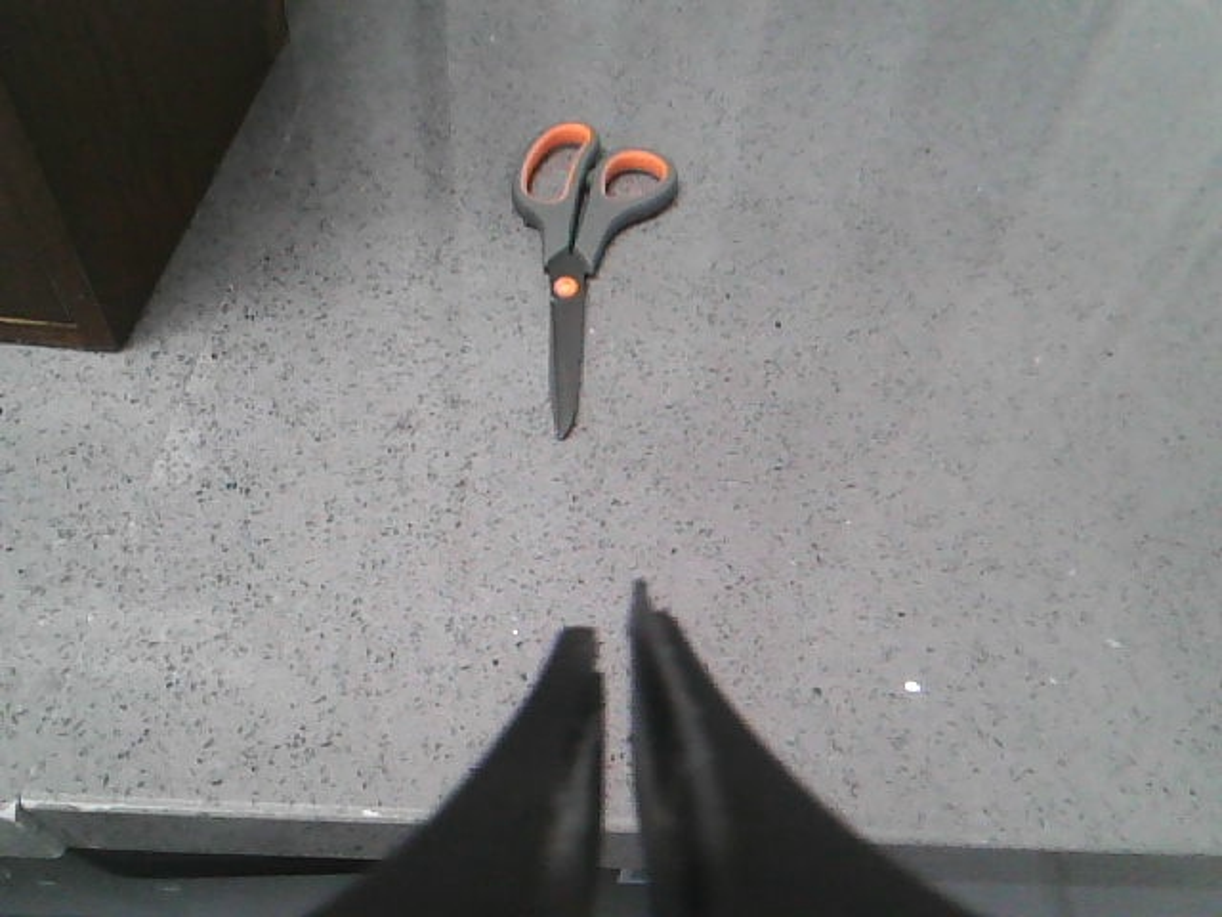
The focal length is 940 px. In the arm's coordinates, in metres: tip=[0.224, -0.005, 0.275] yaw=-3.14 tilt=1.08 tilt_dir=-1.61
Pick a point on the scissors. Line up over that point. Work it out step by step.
Scissors: at (573, 230)
Going straight down, the gripper lands at: (629, 694)
Error right in the picture ≈ -0.009 m
Error up in the picture ≈ 0.303 m
Picture right, in the arm's axes = (cos(yaw), sin(yaw)) = (cos(-3.14), sin(-3.14)) = (-1.000, -0.002)
Picture up, in the arm's axes = (-sin(yaw), cos(yaw)) = (0.002, -1.000)
Move = error right × picture right + error up × picture up = -0.009 × (-1.000, -0.002) + 0.303 × (0.002, -1.000) = (0.010, -0.303) m
Goal = tip + move = (0.224, -0.005) + (0.010, -0.303) = (0.234, -0.308) m
Distance to move = √(0.010² + (-0.303)²) = 0.303 m
Lined up already (within 0.02 m)? 0.303 ≥ 0.02, so no
